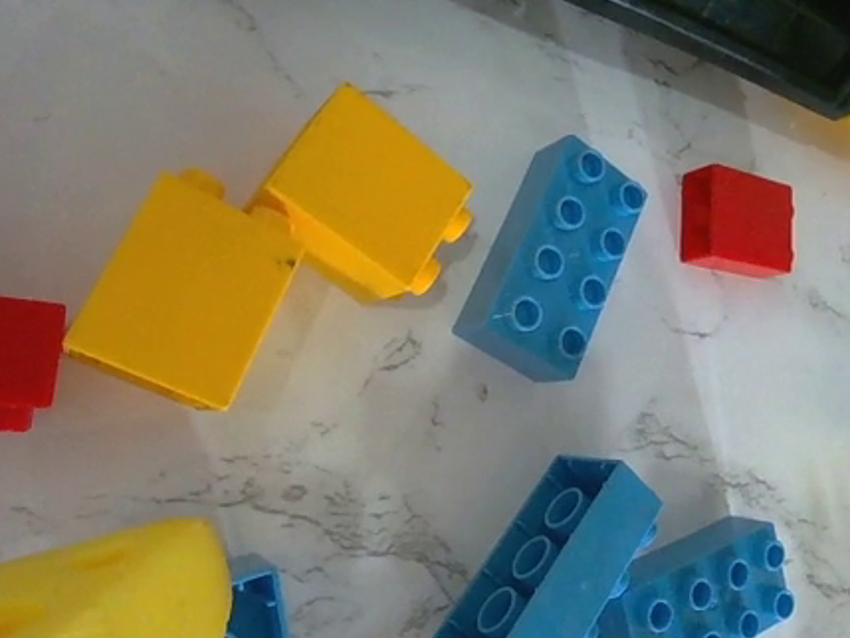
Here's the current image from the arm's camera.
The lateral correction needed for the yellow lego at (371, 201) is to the left.
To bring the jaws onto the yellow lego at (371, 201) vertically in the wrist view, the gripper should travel 0.4 in up.
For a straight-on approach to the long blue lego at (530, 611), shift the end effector 0.2 in to the left and 3.1 in down.
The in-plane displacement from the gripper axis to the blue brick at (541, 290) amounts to 0.1 in to the left and 0.9 in down.
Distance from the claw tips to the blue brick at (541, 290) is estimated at 4.7 in.
